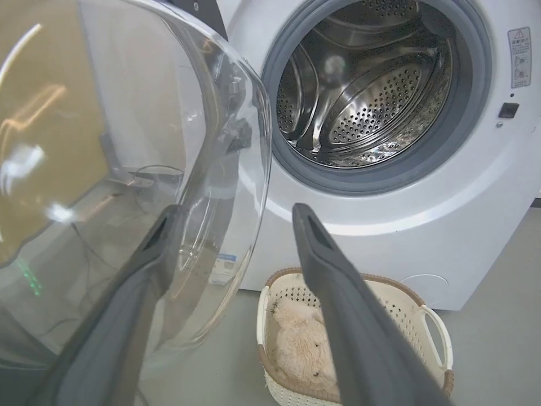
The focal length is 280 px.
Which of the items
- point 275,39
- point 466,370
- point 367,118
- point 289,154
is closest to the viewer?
point 275,39

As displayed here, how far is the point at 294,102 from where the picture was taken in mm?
811

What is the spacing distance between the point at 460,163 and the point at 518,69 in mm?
153

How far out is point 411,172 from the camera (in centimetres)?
49.6

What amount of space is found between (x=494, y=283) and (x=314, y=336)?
1.961 ft

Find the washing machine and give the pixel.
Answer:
(504, 186)

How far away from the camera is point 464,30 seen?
366 mm

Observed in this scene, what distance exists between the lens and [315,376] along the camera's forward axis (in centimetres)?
45.2

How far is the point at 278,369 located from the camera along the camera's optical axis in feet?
1.587

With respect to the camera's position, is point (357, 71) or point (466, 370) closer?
point (466, 370)

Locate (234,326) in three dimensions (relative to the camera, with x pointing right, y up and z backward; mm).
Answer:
(-86, -289, -645)

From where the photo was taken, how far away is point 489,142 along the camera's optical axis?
1.497 feet

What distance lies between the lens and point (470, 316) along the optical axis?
0.689 m

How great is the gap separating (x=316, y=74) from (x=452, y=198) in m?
0.465

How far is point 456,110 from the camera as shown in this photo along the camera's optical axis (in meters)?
0.442

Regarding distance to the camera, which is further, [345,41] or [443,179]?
[345,41]

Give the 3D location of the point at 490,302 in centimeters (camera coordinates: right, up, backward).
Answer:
(54.8, -24.9, -72.3)

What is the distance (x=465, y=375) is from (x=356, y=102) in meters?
0.685
